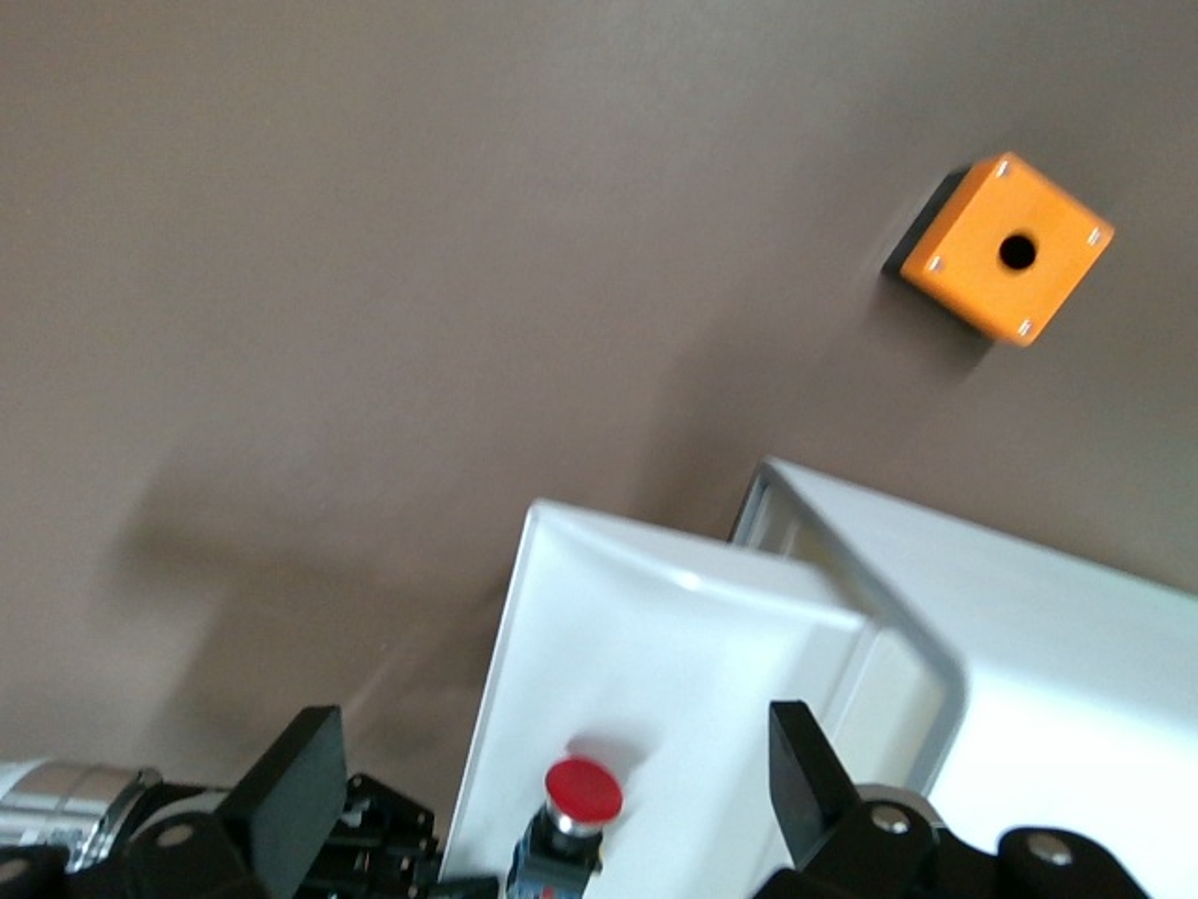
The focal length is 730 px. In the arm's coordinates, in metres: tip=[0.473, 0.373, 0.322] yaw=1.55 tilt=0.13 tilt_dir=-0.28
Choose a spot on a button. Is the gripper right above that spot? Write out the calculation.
Button: at (583, 789)
Going straight down, the gripper lands at: (598, 424)
Error right in the picture ≈ -0.003 m
Error up in the picture ≈ -0.139 m
Picture right, in the arm's axes = (cos(yaw), sin(yaw)) = (cos(1.55), sin(1.55)) = (0.021, 1.000)
Picture up, in the arm's axes = (-sin(yaw), cos(yaw)) = (-1.000, 0.021)
Move = error right × picture right + error up × picture up = -0.003 × (0.021, 1.000) + (-0.139) × (-1.000, 0.021) = (0.139, -0.006) m
Target = tip + move = (0.473, 0.373) + (0.139, -0.006) = (0.612, 0.367) m
Distance to move = √(0.139² + (-0.006)²) = 0.139 m
Lined up (within 0.02 m)? 0.139 ≥ 0.02, so no
